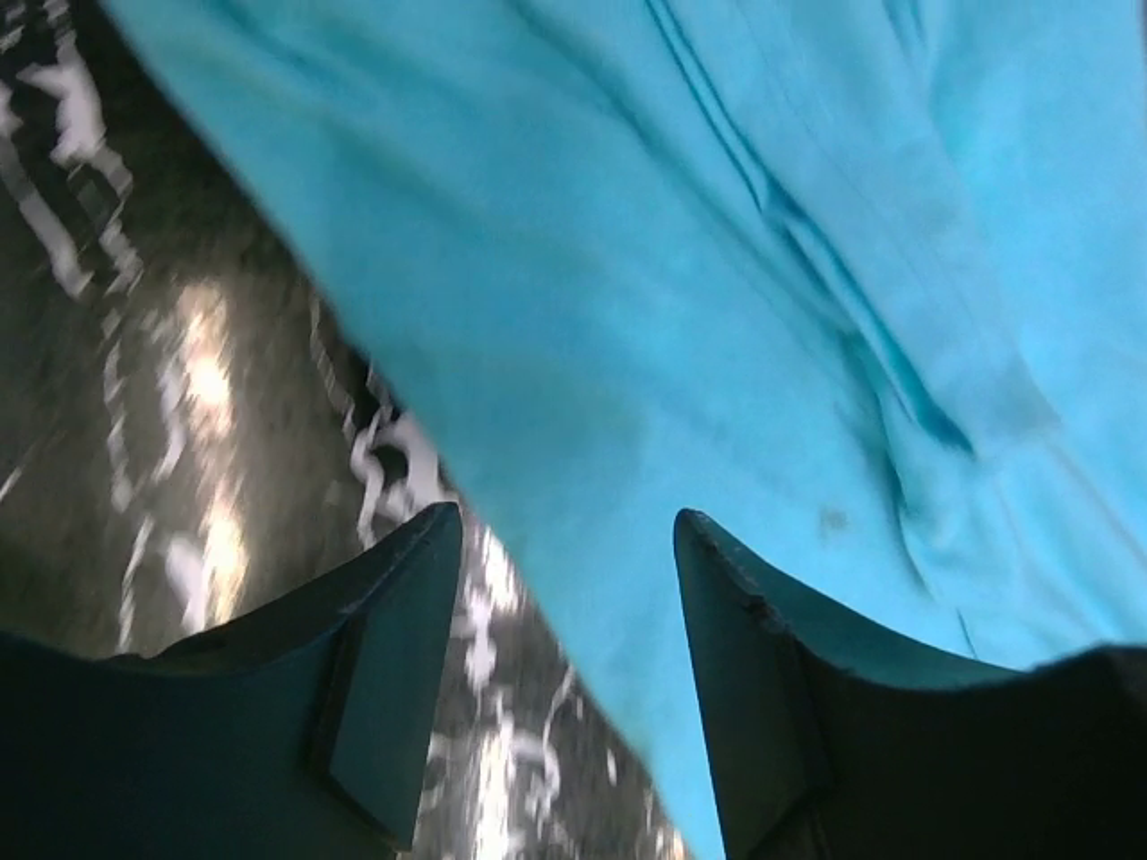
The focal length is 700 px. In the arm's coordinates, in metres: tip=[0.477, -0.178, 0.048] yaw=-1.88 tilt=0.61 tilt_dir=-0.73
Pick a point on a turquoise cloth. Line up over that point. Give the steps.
Turquoise cloth: at (782, 267)
Going straight down, the gripper lands at: (538, 480)
Error right in the picture ≈ 0.056 m
Error up in the picture ≈ 0.052 m
Picture right, in the arm's axes = (cos(yaw), sin(yaw)) = (cos(-1.88), sin(-1.88)) = (-0.304, -0.953)
Picture up, in the arm's axes = (-sin(yaw), cos(yaw)) = (0.953, -0.304)
Move = error right · picture right + error up · picture up = 0.056 · (-0.304, -0.953) + 0.052 · (0.953, -0.304) = (0.033, -0.069) m
Target = tip + move = (0.477, -0.178) + (0.033, -0.069) = (0.510, -0.247) m
Length of the move = √(0.033² + (-0.069)²) = 0.076 m
Lined up before the move (within 0.02 m)? 0.076 ≥ 0.02, so no
